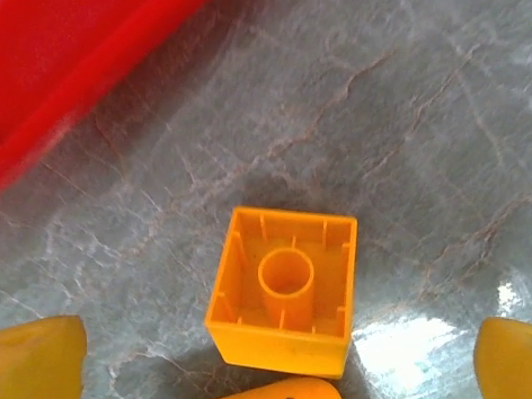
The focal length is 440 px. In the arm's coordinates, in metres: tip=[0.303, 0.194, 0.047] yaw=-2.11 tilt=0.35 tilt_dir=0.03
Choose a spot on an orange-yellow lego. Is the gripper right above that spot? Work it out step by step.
Orange-yellow lego: at (282, 298)
Where the gripper would land: (288, 323)
Offset right in the image: about -0.001 m
Offset up in the image: about 0.006 m
Image right, in the arm's axes = (cos(yaw), sin(yaw)) = (cos(-2.11), sin(-2.11)) = (-0.513, -0.858)
Image up, in the arm's axes = (-sin(yaw), cos(yaw)) = (0.858, -0.513)
Move = offset right * image right + offset up * image up = -0.001 * (-0.513, -0.858) + 0.006 * (0.858, -0.513) = (0.006, -0.002) m
New position = tip + move = (0.303, 0.194) + (0.006, -0.002) = (0.309, 0.192) m
Distance to move = sqrt(0.006^2 + (-0.002)^2) = 0.006 m
Lined up (within 0.02 m)? 0.006 < 0.02, so yes
